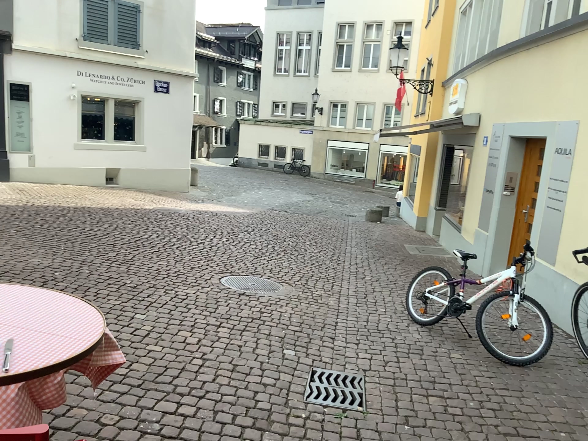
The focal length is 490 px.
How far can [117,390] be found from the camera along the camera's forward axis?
2.78 m

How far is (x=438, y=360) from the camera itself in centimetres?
387

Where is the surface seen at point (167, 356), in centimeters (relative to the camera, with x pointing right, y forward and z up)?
(-83, 335, -93)

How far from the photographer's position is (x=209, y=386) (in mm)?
3004

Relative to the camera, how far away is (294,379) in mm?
3303

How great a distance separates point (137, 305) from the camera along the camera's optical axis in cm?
426

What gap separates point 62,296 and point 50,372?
498mm

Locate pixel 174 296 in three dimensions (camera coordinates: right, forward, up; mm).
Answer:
(-1088, 4645, -717)

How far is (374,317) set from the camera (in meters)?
4.88

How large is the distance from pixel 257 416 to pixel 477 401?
1.47 meters

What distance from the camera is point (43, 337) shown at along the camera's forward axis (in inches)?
60.3

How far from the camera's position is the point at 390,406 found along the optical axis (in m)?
3.04

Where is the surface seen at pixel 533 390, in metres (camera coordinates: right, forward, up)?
(1.70, 3.42, -1.19)

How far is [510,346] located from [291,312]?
1932 millimetres

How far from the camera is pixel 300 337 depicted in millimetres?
4098
